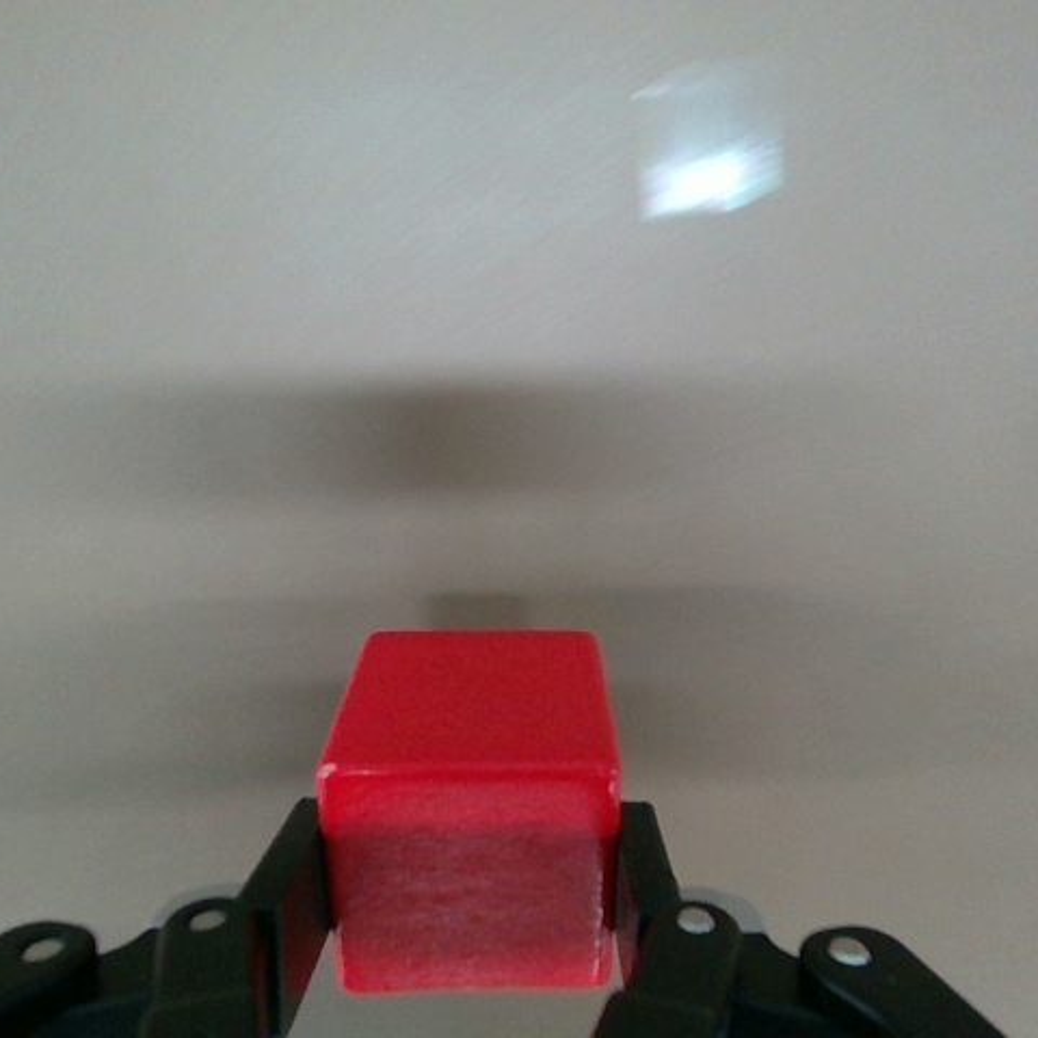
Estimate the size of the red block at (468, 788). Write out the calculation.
Physical size ≈ 6.8 cm
Opposite edges: (465, 633), (473, 987)
Size in pixels = √((473 − 465)² + (987 − 633)²) = 354 px
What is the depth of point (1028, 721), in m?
0.243
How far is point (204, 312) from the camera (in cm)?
20.1
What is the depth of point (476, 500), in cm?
21.7
